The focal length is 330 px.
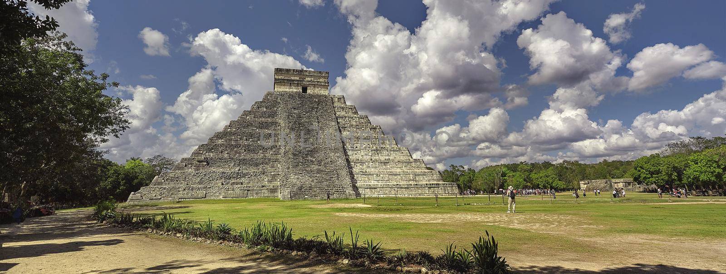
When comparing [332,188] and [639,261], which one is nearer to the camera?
[639,261]

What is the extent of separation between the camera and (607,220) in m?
10.1

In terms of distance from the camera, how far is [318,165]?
26391mm

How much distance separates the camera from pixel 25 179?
12.8 meters

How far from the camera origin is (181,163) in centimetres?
2556

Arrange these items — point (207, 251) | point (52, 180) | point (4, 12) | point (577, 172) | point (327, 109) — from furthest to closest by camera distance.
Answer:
point (577, 172), point (327, 109), point (52, 180), point (207, 251), point (4, 12)

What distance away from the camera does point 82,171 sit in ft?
67.4

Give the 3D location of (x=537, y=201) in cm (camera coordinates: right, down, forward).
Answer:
(1126, 420, 2108)

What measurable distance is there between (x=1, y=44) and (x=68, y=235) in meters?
6.48

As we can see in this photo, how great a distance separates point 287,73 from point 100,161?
59.0ft

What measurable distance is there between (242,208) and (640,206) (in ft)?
62.7

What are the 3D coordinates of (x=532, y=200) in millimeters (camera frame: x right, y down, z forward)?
(12086, 4530, 23234)

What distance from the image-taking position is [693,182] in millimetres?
33250

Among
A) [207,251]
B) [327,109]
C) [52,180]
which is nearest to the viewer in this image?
[207,251]

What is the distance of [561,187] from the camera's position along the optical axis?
167ft

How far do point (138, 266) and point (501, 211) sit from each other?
1284 centimetres

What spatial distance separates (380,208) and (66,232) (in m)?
11.1

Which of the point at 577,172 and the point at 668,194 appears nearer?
the point at 668,194

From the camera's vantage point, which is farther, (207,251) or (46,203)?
(46,203)

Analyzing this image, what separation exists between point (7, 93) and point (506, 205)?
19461mm

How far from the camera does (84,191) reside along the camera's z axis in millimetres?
28219

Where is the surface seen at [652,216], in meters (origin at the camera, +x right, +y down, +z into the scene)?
(9.99, 2.73, 11.25)

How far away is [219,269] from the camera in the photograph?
16.6 feet
